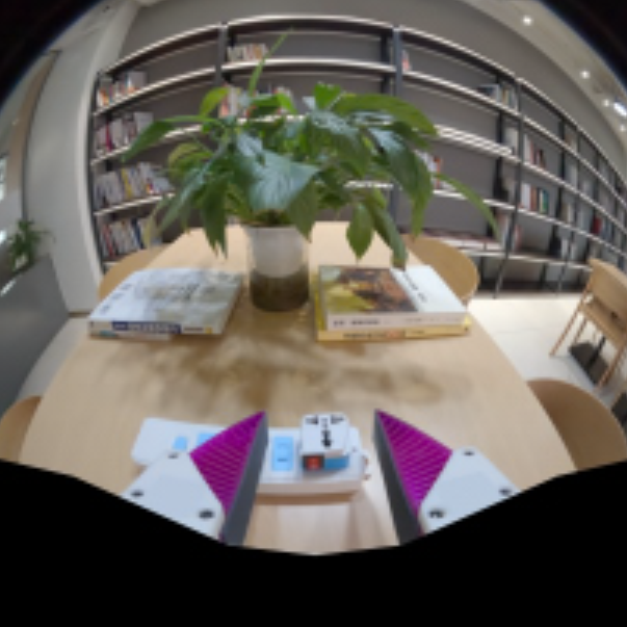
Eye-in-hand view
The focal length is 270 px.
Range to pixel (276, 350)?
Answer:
341 mm.
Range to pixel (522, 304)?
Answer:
1894 mm.
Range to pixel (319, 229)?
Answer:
803 mm.
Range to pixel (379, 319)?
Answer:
342 mm.
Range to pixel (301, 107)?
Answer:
1446 mm.
